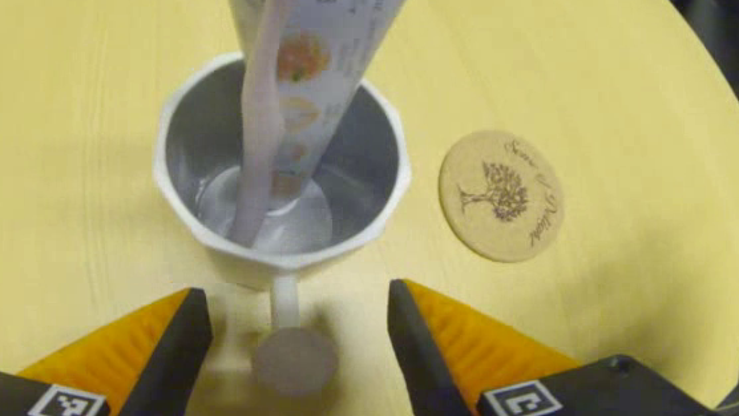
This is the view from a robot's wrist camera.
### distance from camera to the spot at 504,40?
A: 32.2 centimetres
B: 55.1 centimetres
A: 32.2 centimetres

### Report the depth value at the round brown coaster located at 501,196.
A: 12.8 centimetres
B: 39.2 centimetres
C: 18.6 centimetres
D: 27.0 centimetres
D: 27.0 centimetres

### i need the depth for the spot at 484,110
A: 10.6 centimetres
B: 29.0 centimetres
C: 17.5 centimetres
B: 29.0 centimetres

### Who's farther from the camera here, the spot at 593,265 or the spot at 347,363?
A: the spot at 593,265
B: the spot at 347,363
A: the spot at 593,265

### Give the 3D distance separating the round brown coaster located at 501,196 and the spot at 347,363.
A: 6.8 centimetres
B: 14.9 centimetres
B: 14.9 centimetres

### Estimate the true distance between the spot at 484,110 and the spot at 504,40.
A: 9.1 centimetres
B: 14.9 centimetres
A: 9.1 centimetres

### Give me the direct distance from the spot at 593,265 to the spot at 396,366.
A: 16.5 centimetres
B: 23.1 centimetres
A: 16.5 centimetres

